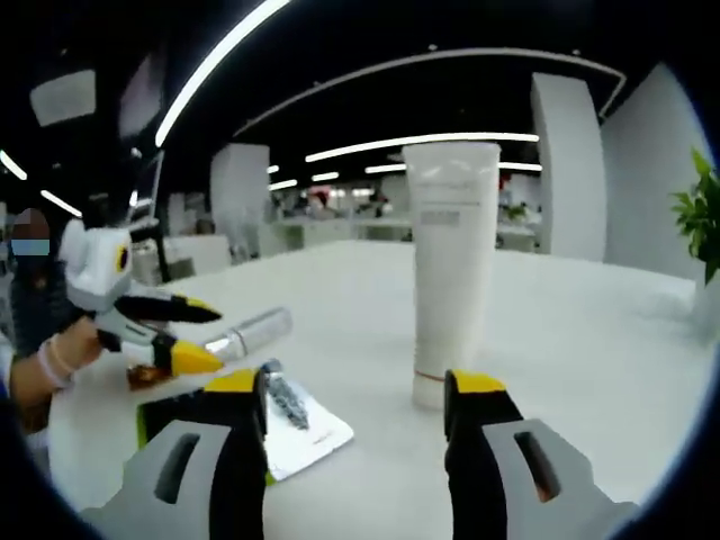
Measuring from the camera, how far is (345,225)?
9.414ft

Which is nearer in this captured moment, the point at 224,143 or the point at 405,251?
the point at 405,251

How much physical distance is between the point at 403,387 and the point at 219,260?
7.345 ft

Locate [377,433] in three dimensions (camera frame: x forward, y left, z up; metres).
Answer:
(0.139, -0.013, -0.113)

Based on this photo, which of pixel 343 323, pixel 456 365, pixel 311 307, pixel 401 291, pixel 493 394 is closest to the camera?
pixel 493 394

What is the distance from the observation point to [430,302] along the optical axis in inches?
5.68

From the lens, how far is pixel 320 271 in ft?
2.047

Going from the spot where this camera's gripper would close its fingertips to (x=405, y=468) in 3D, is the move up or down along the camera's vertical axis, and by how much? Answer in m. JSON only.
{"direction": "down", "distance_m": 0.065}

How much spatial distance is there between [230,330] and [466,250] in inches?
9.66

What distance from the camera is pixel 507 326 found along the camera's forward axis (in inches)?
10.66

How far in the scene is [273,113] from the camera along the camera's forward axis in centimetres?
307.2

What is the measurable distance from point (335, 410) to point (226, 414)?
0.121 m

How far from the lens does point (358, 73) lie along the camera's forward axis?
85.44 inches

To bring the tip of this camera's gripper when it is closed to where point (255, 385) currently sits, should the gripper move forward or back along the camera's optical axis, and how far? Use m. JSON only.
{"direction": "back", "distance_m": 0.045}

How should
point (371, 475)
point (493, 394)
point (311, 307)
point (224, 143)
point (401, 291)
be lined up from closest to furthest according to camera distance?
point (493, 394) < point (371, 475) < point (311, 307) < point (401, 291) < point (224, 143)

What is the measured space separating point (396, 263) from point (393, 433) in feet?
1.891

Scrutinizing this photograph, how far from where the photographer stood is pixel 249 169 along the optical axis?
4.019 m

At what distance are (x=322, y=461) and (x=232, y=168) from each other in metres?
4.822

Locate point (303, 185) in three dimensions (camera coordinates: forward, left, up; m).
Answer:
(4.949, 1.225, 1.920)

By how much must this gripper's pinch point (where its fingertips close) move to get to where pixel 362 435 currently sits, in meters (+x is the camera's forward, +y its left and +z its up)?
(0.010, 0.008, -0.058)

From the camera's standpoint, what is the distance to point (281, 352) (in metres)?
0.248

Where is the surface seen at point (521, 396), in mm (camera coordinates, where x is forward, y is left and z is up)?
(148, -138, -106)

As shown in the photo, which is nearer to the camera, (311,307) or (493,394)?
(493,394)

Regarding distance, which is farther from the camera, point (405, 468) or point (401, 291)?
point (401, 291)

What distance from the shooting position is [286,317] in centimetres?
30.9

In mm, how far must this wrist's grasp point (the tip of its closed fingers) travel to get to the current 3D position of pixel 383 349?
128

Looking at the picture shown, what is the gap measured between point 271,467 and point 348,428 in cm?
6.2
